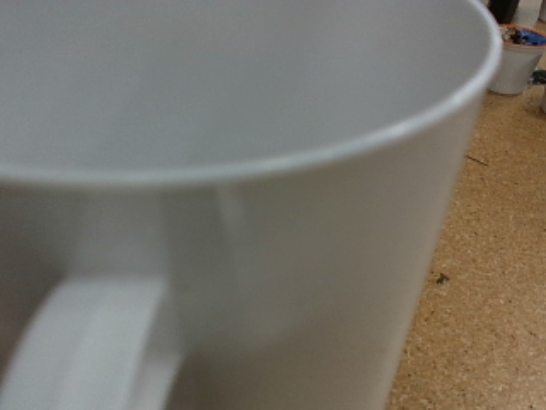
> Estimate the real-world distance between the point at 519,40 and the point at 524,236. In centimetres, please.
approx. 20.2 cm
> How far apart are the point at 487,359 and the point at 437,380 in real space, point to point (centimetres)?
approx. 2.7 cm
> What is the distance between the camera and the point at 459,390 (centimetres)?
approx. 21.4 cm
